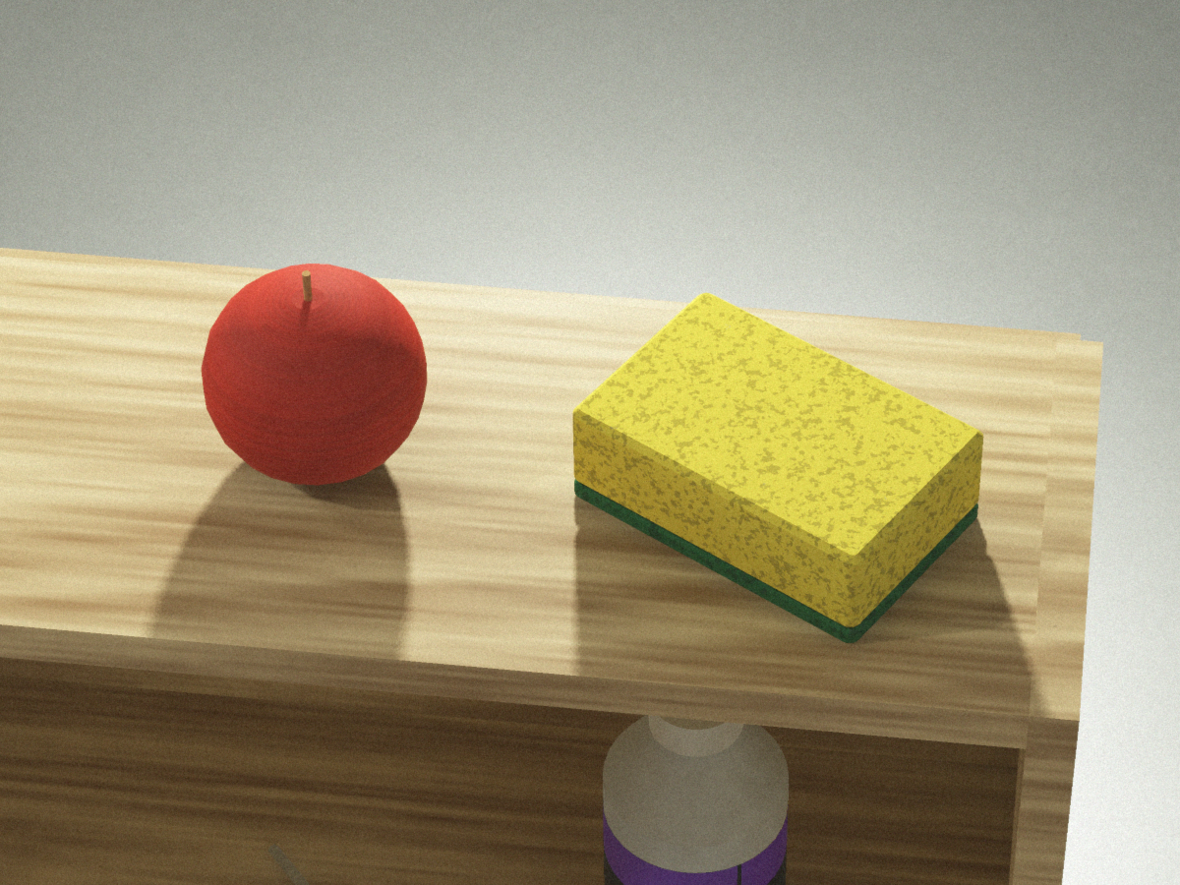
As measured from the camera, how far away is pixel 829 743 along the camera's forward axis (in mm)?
1459

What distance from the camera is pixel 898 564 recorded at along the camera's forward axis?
1218mm

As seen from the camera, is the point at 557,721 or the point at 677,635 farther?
the point at 557,721

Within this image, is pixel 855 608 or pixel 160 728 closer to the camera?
pixel 855 608

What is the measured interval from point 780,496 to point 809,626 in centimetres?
4.2

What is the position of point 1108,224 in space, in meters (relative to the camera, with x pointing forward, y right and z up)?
(1.983, 0.248, 0.104)

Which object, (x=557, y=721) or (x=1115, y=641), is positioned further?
(x=1115, y=641)

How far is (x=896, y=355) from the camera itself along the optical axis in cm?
130.4

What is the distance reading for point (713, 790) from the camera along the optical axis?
131.2cm

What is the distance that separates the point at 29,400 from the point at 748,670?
25.0 centimetres

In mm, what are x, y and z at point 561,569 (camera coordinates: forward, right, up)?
(1241, -8, -38)

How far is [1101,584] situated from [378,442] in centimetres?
64.9

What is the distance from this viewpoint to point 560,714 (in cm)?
146.6

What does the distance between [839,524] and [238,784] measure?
0.33 metres

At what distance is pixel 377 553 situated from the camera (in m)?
1.25

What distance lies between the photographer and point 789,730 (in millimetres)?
1456

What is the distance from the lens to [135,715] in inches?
58.15

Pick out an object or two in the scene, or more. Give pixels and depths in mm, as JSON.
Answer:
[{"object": "sponge", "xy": [777, 465], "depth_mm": 1220}]
